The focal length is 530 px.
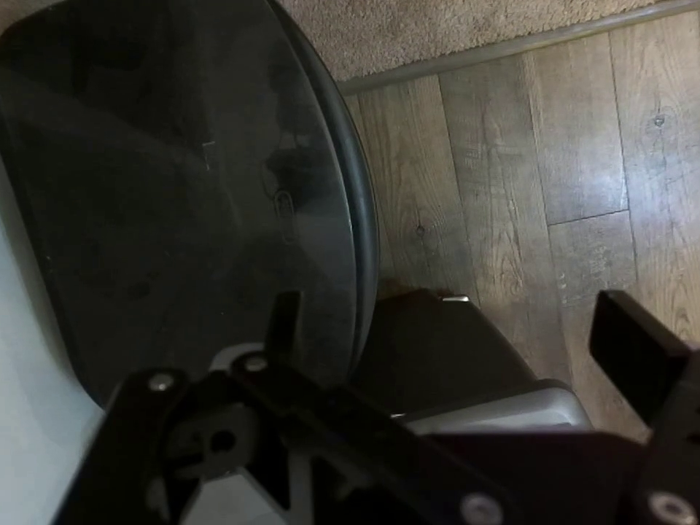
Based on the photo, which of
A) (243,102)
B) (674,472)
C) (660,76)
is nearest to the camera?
(674,472)

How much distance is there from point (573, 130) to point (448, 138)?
0.816 ft

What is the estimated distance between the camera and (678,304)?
1.156m

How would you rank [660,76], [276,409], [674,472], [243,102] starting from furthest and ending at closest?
[660,76]
[243,102]
[276,409]
[674,472]

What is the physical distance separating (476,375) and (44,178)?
0.487 meters

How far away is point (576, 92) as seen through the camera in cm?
105.0

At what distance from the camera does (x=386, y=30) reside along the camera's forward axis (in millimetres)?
1025

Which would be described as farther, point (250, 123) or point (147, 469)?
point (250, 123)

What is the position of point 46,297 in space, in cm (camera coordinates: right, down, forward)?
(-33.1, 3.9, 58.4)

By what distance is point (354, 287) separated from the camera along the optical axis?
474 millimetres

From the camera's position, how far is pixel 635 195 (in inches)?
43.23

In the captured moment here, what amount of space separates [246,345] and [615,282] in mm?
937

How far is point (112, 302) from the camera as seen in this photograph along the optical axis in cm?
48.0

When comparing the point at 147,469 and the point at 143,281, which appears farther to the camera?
the point at 143,281

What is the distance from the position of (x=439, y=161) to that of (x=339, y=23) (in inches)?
13.02

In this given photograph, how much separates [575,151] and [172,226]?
0.888 meters

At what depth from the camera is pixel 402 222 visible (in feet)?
3.738

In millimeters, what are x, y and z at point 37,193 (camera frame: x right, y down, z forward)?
(-273, -60, 469)

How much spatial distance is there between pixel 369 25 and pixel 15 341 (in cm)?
81.3

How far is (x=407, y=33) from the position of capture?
3.364ft

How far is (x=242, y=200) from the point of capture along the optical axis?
17.98 inches

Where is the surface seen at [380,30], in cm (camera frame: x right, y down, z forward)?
(5.8, -44.6, 102.6)

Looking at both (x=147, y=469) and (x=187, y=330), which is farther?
(x=187, y=330)
